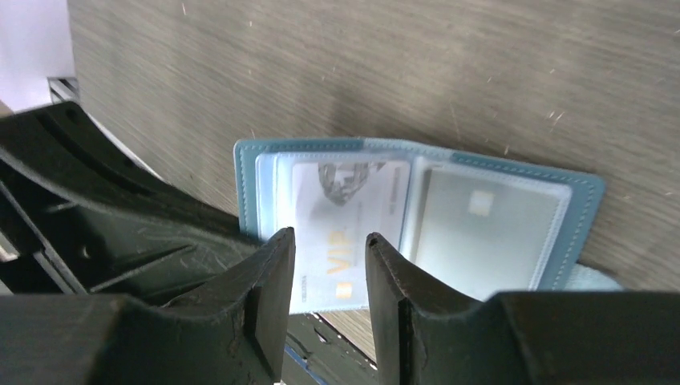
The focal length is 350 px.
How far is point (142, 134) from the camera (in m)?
0.358
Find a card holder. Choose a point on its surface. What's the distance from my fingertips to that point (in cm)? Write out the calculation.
Where the fingertips would meet: at (328, 239), depth ≈ 14.9 cm
Card holder: at (485, 216), depth ≈ 15.6 cm
Forward = object depth − fingertip depth = 15.6 − 14.9 = 0.7 cm
Right of the fingertips ≈ 7.1 cm
Down from the fingertips ≈ -0.9 cm
Straight-line distance = √(forward² + right² + down²) = √(0.7² + 7.1² + (-0.9)²) = 7.2 cm
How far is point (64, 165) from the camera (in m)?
0.138
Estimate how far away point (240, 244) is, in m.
0.160
